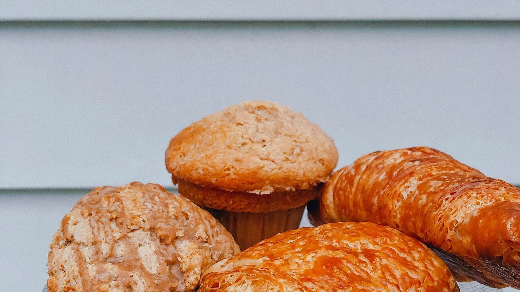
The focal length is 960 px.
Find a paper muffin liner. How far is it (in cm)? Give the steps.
Location: (258, 224)
Opposite edges: (219, 222), (300, 220)
Size in pixels = √((300 - 219)² + (222 - 220)²) = 81 px
Physical size ≈ 5.3 cm
Depth = focal length · physical size / size in pixels = 960 · 5.3 / 81 = 62.8 cm
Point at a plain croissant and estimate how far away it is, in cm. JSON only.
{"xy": [450, 215], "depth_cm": 50.8}
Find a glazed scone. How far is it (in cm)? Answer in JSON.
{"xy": [131, 259], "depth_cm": 50.3}
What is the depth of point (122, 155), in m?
0.756
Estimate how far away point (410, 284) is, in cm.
48.1
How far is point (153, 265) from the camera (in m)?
0.502
